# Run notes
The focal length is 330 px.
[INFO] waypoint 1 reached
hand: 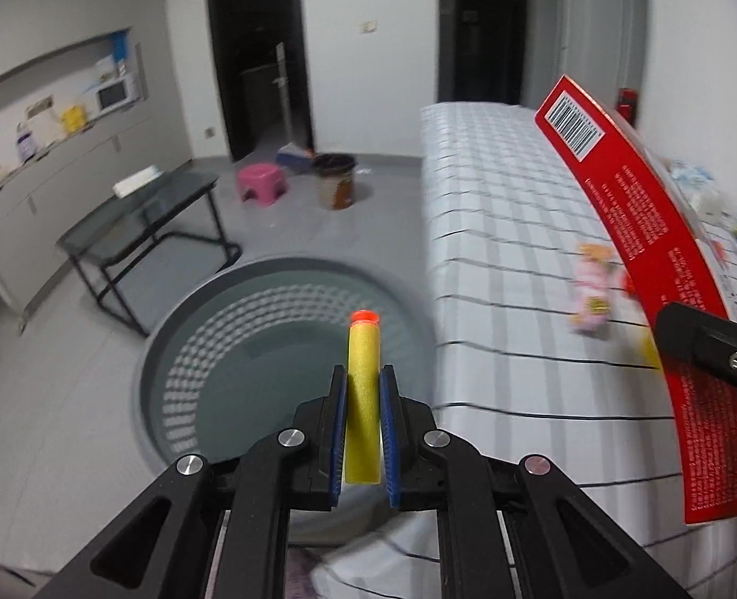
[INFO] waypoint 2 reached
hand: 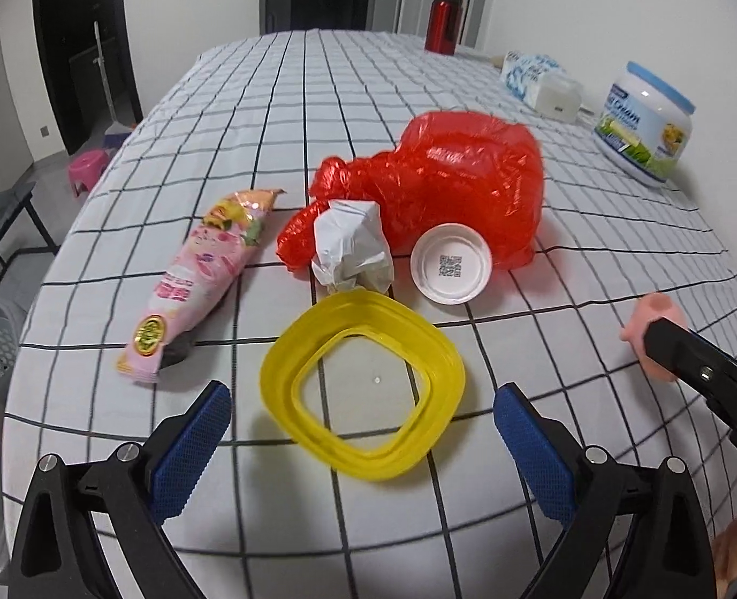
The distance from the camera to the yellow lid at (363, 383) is 14 cm.
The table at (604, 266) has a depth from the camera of 20 cm.
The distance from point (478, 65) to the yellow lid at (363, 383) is 76 cm.
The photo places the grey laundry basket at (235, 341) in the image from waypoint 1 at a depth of 36 cm.
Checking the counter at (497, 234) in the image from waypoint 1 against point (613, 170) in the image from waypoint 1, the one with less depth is point (613, 170) in the image from waypoint 1.
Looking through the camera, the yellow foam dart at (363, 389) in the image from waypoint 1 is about 12 cm away.
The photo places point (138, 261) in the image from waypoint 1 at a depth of 156 cm.
